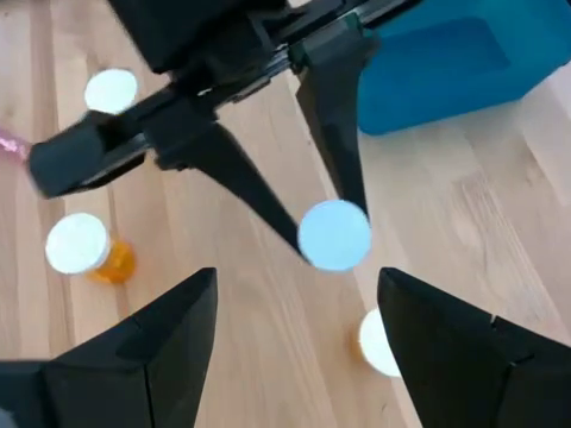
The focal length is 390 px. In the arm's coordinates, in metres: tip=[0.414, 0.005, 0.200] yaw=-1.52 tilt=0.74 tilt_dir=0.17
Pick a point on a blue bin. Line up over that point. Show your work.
Blue bin: pixel (468, 52)
Where the gripper would land: (302, 337)
Error right in the picture ≈ 0.175 m
Error up in the picture ≈ 0.270 m
Picture right, in the arm's axes = (cos(yaw), sin(yaw)) = (cos(-1.52), sin(-1.52)) = (0.051, -0.999)
Picture up, in the arm's axes = (-sin(yaw), cos(yaw)) = (0.999, 0.051)
Move = error right × picture right + error up × picture up = 0.175 × (0.051, -0.999) + 0.270 × (0.999, 0.051) = (0.279, -0.161) m
Goal = tip + move = (0.414, 0.005) + (0.279, -0.161) = (0.693, -0.156) m
Distance to move = √(0.279² + (-0.161)²) = 0.322 m
Lined up already (within 0.02 m)? 0.322 ≥ 0.02, so no
